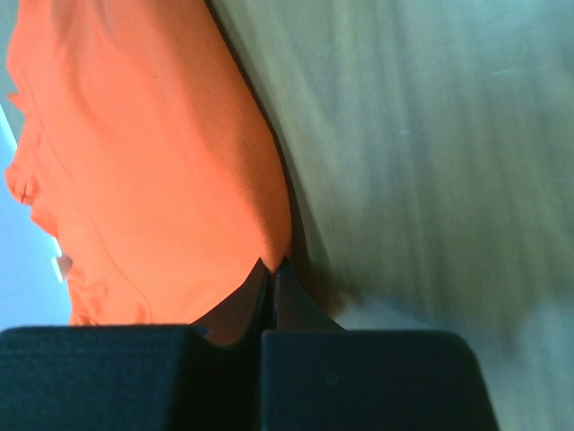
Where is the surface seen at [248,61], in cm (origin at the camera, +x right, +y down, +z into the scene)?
(-1.6, -6.4, 14.0)

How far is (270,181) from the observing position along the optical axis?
139 millimetres

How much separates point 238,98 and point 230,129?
0.50 inches

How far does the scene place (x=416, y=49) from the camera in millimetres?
99

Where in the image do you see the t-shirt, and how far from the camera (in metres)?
[152,162], 0.189 metres

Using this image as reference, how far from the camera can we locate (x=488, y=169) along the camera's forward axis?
3.82 inches

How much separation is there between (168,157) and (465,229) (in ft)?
0.457

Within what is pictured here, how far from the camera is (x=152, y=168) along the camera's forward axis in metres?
0.192

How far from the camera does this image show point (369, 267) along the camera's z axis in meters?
0.135

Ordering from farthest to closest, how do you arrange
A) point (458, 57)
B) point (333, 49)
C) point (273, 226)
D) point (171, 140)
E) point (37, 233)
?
point (37, 233) → point (171, 140) → point (273, 226) → point (333, 49) → point (458, 57)

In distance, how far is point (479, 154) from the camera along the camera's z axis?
97mm

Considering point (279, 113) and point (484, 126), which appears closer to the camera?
point (484, 126)

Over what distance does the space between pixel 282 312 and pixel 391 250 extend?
0.185 ft

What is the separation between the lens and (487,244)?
104 mm

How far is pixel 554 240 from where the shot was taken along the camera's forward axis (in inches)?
3.63

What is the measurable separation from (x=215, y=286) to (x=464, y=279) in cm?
11.8

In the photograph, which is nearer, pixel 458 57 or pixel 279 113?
pixel 458 57

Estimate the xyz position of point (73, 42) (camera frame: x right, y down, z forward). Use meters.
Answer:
(-0.130, -0.107, 0.208)
